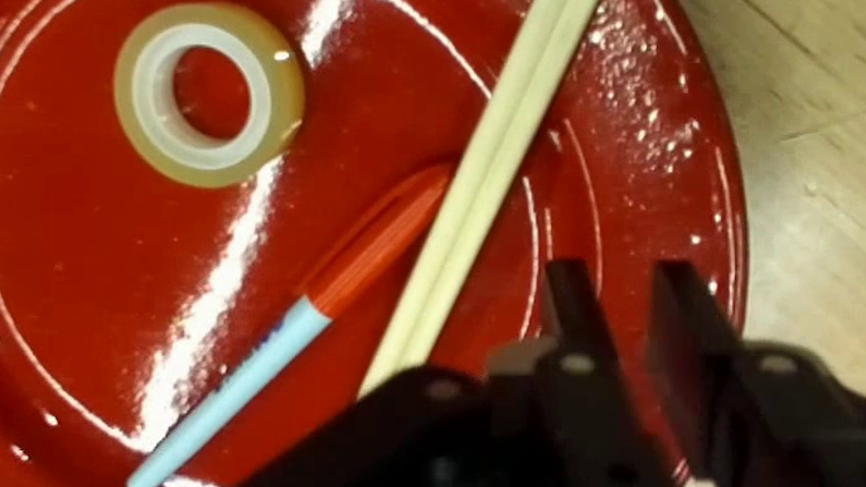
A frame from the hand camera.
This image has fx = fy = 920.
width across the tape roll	4.7 centimetres.
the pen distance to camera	25.8 centimetres.
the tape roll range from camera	22.8 centimetres.
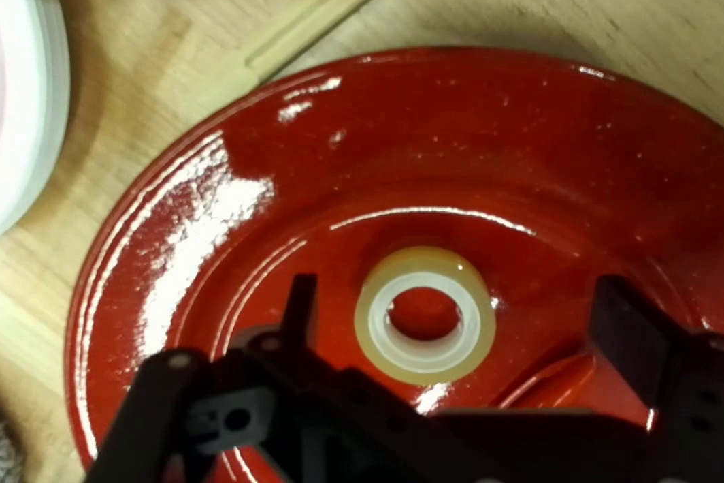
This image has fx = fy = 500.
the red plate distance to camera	13.9 centimetres.
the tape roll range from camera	17.0 centimetres.
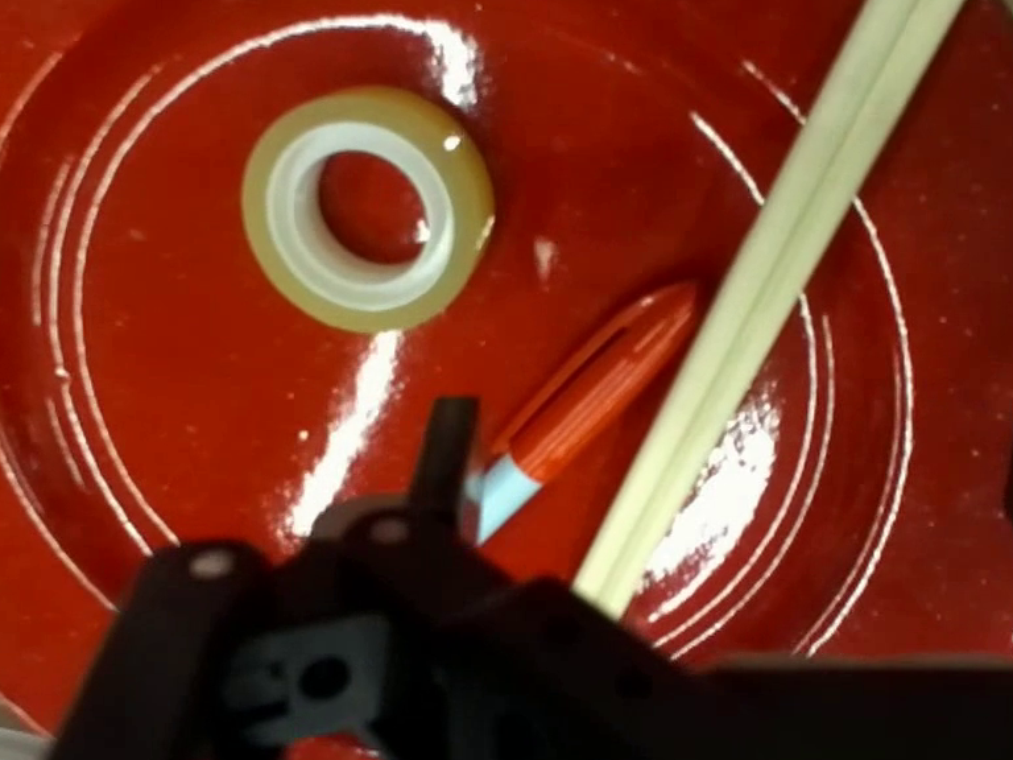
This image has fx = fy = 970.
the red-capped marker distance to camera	19.0 centimetres.
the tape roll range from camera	17.9 centimetres.
